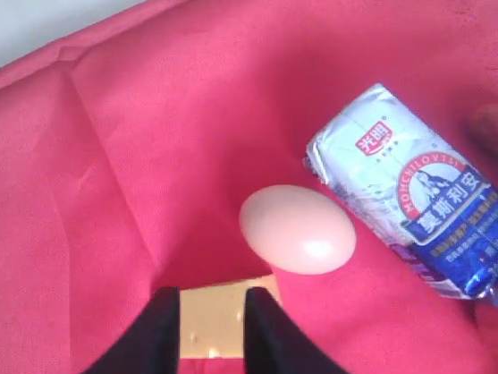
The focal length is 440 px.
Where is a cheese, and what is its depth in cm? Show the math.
Pixel: (214, 325)
Edges: (229, 283), (230, 358)
Span in pixels = √((230 - 229)² + (358 - 283)²) = 75 px
Real span ≈ 3.4 cm
Depth = focal length · real span / span in pixels = 440 · 3.4 / 75 = 19.9 cm
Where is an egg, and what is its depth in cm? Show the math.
Pixel: (297, 228)
Edges: (239, 215), (356, 244)
Span in pixels = √((356 - 239)² + (244 - 215)²) = 121 px
Real span ≈ 5.9 cm
Depth = focal length · real span / span in pixels = 440 · 5.9 / 121 = 21.5 cm
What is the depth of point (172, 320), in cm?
11.4
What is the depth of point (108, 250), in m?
0.252
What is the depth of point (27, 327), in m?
0.247
